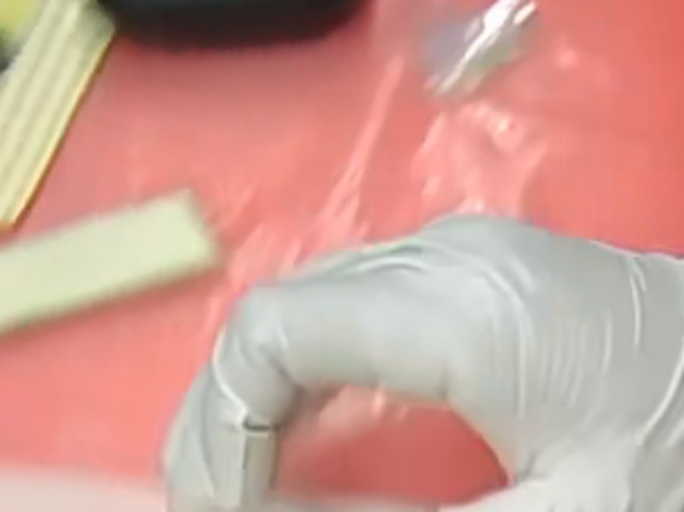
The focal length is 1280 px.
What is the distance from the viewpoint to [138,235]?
349 millimetres

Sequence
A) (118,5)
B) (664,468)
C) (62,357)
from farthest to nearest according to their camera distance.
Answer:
(118,5) > (62,357) > (664,468)

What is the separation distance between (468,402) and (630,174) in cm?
14.3

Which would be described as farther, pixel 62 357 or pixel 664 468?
pixel 62 357

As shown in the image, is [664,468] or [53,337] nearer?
[664,468]

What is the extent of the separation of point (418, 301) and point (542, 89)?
0.528ft

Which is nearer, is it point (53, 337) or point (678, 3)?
point (53, 337)

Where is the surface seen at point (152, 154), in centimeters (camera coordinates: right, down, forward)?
(-5.3, -2.9, 36.4)

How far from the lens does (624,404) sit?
0.23m

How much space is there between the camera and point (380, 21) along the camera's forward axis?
0.39 m

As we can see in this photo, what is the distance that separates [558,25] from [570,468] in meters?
0.20

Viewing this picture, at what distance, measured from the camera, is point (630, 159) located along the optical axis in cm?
35.7

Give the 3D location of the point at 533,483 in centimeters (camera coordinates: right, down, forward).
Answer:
(3.5, 4.1, 23.0)

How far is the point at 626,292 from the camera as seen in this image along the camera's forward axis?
0.800 ft

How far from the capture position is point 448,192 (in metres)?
0.36

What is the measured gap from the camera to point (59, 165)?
0.36m

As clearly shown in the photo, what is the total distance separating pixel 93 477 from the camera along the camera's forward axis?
0.32 m

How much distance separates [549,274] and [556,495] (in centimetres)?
4.2

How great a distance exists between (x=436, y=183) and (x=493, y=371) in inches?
5.45

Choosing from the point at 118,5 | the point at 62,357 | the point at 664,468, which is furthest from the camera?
the point at 118,5

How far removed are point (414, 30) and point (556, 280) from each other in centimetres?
16.4

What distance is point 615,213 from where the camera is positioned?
1.153 feet

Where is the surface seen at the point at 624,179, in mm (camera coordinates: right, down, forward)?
(79, -21, 353)
